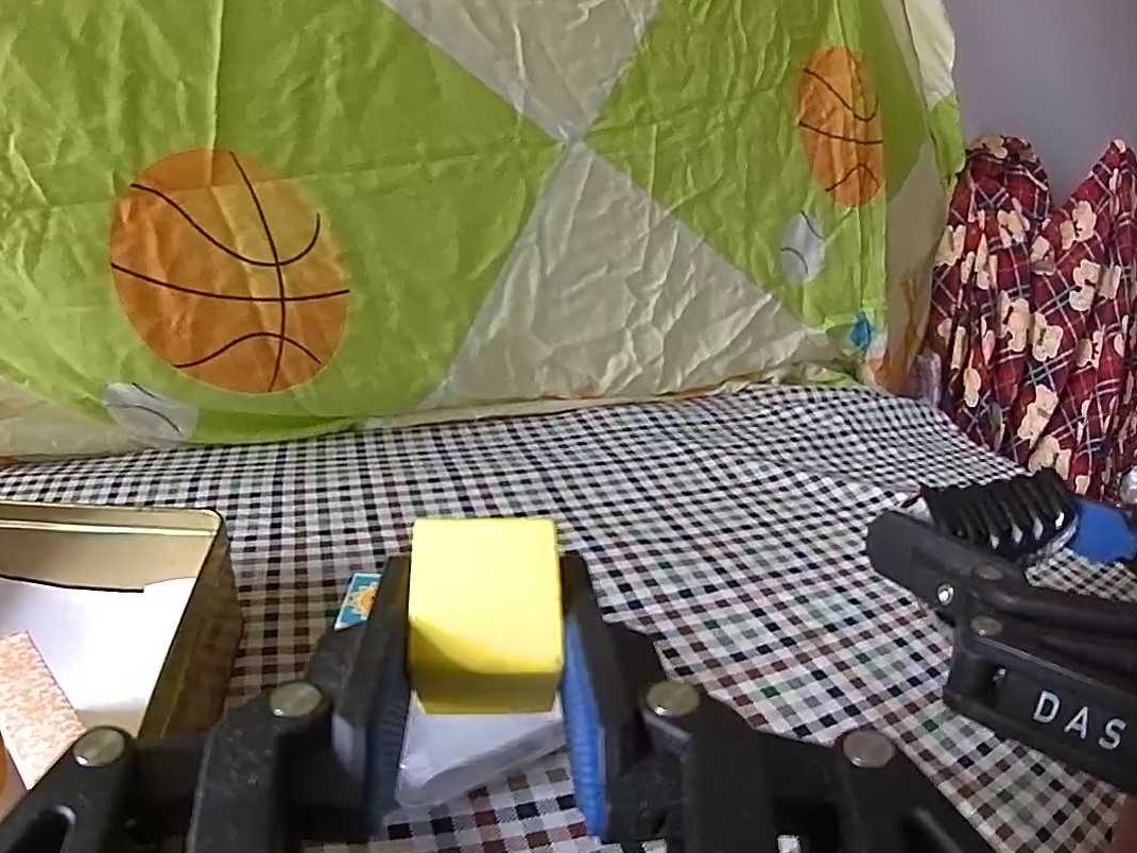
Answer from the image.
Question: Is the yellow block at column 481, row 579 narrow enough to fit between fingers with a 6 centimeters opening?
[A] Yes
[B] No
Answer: [A]

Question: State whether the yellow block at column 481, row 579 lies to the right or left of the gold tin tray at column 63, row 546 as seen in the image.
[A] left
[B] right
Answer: [B]

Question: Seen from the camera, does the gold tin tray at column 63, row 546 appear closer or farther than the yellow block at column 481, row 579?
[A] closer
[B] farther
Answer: [B]

